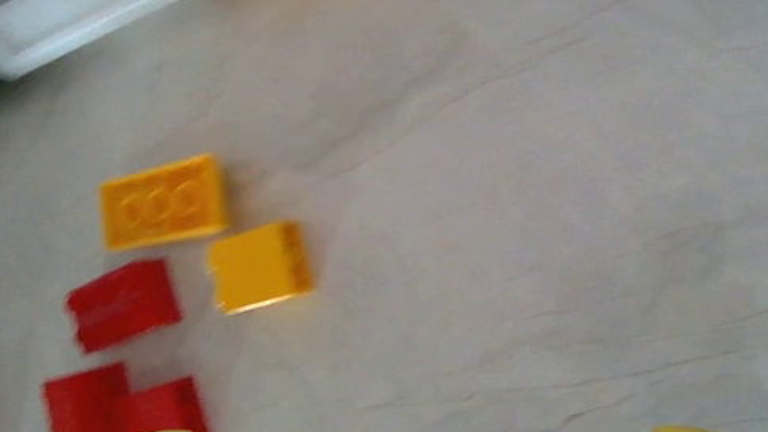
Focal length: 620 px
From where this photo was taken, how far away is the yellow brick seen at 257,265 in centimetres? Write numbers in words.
twenty-six centimetres
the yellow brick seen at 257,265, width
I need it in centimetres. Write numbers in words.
four centimetres
